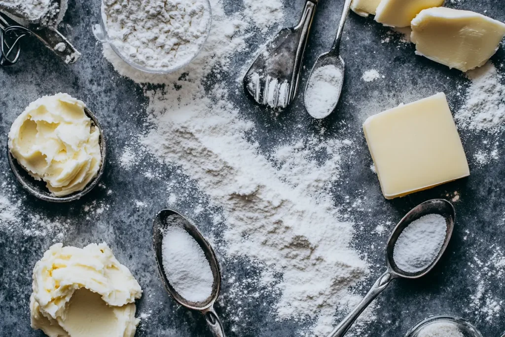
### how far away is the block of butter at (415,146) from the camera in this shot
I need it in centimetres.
48.2 centimeters

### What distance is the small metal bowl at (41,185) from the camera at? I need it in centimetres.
49.0 centimeters

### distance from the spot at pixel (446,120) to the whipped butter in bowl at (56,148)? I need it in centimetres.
27.1 centimeters

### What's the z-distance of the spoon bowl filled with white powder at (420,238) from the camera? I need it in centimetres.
49.0 centimeters

